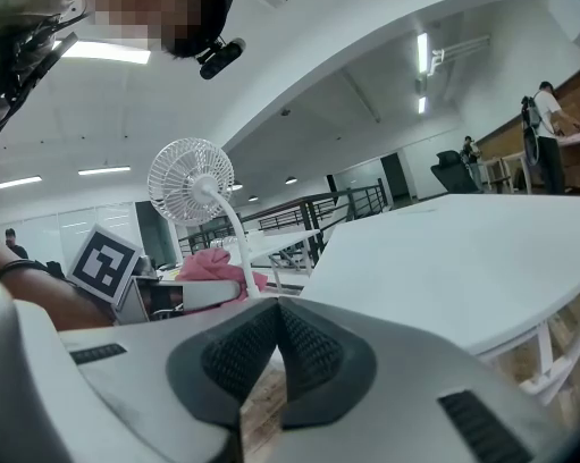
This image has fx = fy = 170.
Operator: Could you estimate how much farther the spot at (156,121) is from the camera than the spot at (184,77)? Reply in plain English.
Robot: The spot at (156,121) sits 0.72 meters further back.
Operator: Could you estimate how much farther the spot at (255,58) is from the camera than the spot at (233,242)? Reply in plain English.
Robot: The spot at (255,58) sits 0.53 meters further back.
Operator: Could you estimate how much farther the spot at (200,101) is from the camera than the spot at (233,240)? Reply in plain English.
Robot: The spot at (200,101) sits 1.38 meters further back.
